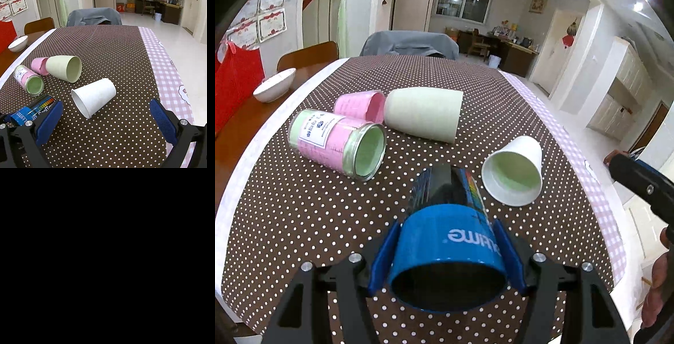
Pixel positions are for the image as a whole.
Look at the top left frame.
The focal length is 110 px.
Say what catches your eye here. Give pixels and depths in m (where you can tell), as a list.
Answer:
- white paper cup (95, 96): 0.220 m
- covered chair (94, 17): 0.831 m
- white bowl (19, 43)

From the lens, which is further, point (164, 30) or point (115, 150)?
point (164, 30)

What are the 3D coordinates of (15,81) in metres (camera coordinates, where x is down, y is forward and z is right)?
(0.005, 0.343, -0.370)

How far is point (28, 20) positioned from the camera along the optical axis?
40.05 inches

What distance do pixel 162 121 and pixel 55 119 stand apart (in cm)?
10.2

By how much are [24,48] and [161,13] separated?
13.518ft

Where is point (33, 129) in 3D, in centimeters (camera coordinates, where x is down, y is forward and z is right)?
(3.8, 6.9, -5.6)

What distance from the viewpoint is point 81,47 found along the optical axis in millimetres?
468

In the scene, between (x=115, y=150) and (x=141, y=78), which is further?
(x=141, y=78)

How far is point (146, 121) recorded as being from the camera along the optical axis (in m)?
0.227

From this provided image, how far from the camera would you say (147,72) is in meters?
0.329

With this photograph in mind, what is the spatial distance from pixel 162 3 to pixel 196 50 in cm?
229.2

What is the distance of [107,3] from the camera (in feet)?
9.521

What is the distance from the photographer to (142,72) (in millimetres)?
330

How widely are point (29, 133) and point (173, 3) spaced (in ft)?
14.179

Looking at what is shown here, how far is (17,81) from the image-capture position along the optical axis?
282 mm

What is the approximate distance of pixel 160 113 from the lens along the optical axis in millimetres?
90

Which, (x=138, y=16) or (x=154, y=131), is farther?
(x=138, y=16)
